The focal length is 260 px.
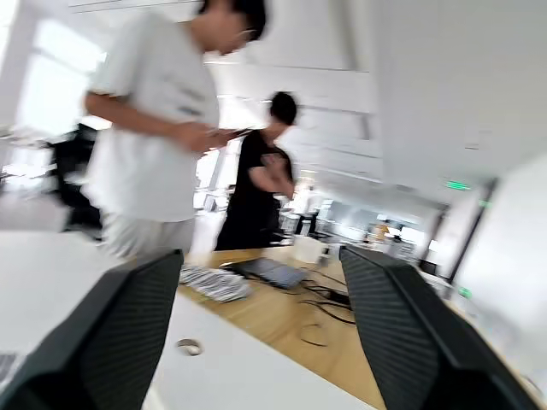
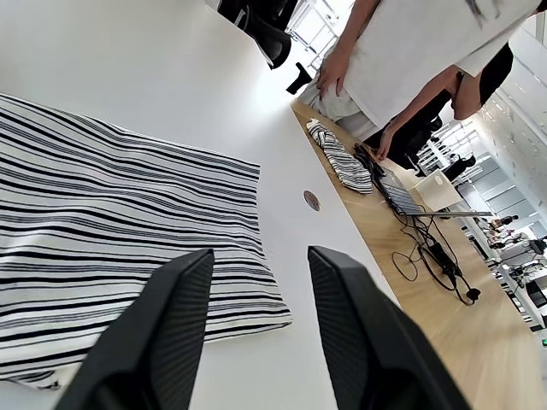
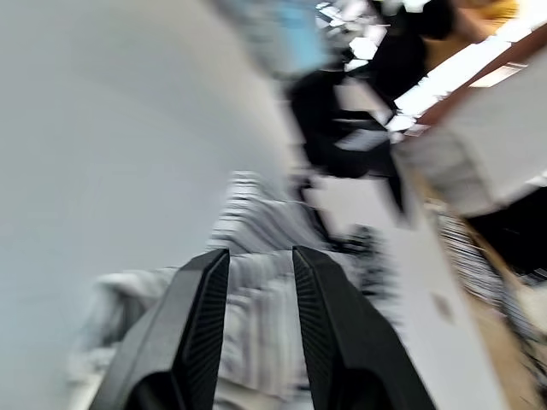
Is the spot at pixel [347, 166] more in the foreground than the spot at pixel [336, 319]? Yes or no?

No.

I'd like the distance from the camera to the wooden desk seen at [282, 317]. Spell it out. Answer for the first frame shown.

Sixty-five centimetres.

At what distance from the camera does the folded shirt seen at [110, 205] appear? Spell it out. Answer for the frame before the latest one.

Twenty-one centimetres.

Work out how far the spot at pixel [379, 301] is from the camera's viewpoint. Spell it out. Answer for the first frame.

Seven centimetres.

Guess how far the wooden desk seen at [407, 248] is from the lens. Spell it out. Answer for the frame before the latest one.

Sixty-four centimetres.

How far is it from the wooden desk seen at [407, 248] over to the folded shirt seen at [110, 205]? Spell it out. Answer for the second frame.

Sixty-four centimetres.

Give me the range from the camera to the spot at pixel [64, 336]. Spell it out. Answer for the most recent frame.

Eleven centimetres.

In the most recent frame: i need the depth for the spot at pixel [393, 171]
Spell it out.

Twenty-three centimetres.

